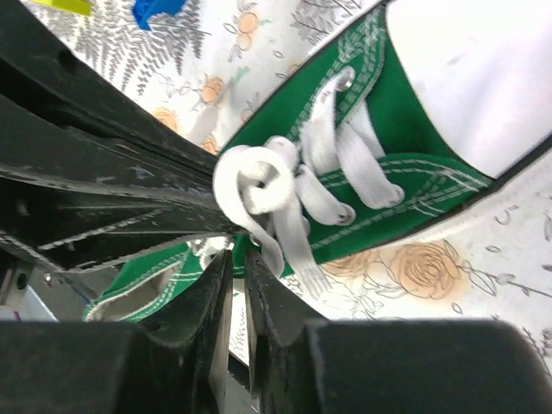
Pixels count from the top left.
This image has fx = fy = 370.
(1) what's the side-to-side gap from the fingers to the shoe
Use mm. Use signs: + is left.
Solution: -61
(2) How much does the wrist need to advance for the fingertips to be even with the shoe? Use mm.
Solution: 15
